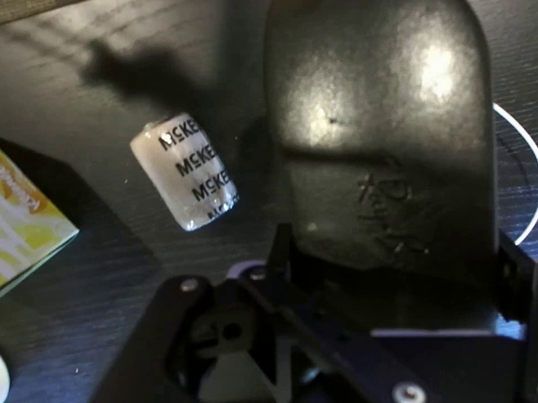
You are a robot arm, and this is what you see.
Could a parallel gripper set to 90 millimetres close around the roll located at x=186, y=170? Yes.
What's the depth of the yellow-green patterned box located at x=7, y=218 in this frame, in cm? Looks like 29.9 centimetres.
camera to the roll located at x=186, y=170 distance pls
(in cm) It's about 29.0 centimetres away.
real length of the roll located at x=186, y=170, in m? It's about 0.079 metres long.
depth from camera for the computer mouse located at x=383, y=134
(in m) 0.129 metres from the camera.
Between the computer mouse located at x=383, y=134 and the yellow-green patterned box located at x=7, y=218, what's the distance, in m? Around 0.299 metres, point to point.
